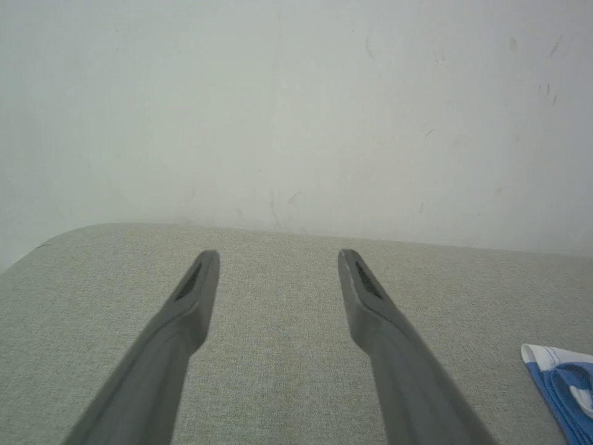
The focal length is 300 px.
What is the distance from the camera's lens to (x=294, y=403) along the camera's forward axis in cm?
19.3

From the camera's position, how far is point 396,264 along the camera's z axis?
13.84 inches

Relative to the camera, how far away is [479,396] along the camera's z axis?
206mm

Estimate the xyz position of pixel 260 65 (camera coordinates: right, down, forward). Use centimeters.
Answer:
(-5.2, -22.2, 42.5)

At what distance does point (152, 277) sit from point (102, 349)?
0.280 feet

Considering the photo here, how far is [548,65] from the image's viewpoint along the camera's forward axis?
42.7 cm

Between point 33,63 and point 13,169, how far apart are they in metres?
0.193

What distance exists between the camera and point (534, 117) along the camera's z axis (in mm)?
465

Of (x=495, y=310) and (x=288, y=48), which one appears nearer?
(x=495, y=310)

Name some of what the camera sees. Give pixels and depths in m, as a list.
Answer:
- white wall (291,111): 0.457 m

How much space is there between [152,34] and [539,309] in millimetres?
563

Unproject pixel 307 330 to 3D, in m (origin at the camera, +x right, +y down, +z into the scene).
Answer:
(0.008, 0.087, 0.246)

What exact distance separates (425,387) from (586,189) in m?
0.682

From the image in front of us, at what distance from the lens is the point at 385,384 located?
0.221 feet

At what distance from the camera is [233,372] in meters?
0.209

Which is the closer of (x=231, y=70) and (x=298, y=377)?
(x=298, y=377)

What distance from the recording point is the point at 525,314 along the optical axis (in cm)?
28.6
